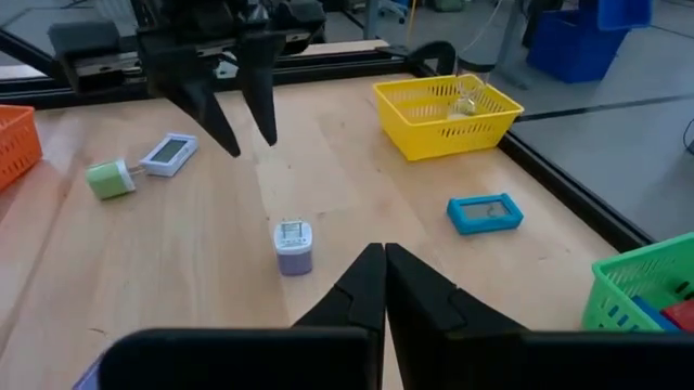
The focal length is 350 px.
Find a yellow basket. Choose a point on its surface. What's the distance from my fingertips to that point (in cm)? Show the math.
Where the fingertips would meet: pixel (383, 256), depth ≈ 10.9 cm
Yellow basket: pixel (415, 101), depth ≈ 47.2 cm
Forward = object depth - fingertip depth = 47.2 - 10.9 = 36.3 cm
Right of the fingertips ≈ 7.8 cm
Down from the fingertips ≈ -14.6 cm
Straight-line distance = sqrt(forward^2 + right^2 + down^2) = sqrt(36.3^2 + 7.8^2 + (-14.6)^2) = 39.9 cm
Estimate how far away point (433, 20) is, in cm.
351.9
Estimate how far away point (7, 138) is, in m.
0.346
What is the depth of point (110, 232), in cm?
31.8
